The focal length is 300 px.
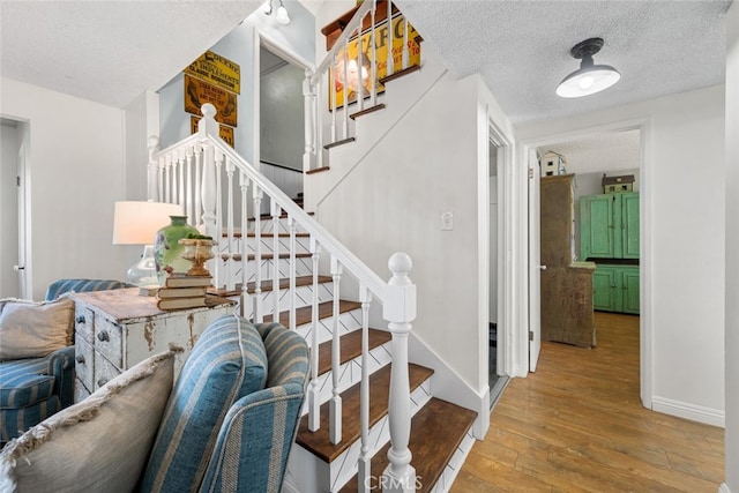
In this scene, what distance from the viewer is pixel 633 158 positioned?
440cm

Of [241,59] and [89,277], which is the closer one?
[89,277]

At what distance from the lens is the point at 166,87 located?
100 inches

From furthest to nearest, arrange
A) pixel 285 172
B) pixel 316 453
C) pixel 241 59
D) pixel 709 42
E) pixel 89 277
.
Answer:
pixel 285 172 > pixel 241 59 > pixel 89 277 > pixel 709 42 > pixel 316 453

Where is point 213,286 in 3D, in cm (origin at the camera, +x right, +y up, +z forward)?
(-91, -24, 175)

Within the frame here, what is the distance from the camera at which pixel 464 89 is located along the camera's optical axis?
1.83m

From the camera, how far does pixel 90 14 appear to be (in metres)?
1.57

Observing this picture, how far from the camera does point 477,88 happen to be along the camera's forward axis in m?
1.78

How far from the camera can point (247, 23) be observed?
3074mm

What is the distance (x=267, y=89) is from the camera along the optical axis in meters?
3.99

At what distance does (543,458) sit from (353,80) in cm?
316

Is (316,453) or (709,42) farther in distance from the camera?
(709,42)

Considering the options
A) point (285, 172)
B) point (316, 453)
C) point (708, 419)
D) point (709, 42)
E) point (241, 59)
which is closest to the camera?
point (316, 453)

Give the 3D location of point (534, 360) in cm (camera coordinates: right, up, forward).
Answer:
(148, -103, 269)

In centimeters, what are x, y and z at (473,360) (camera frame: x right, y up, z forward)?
(63, -69, 181)

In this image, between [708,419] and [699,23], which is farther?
[708,419]

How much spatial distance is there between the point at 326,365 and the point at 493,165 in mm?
3021

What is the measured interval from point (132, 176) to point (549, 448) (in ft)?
11.9

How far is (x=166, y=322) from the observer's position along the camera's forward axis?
1.16 metres

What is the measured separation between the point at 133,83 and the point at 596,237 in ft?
21.2

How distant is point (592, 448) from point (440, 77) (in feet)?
7.80

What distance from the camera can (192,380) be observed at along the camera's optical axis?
2.23 feet

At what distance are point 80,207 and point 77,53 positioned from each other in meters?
1.15
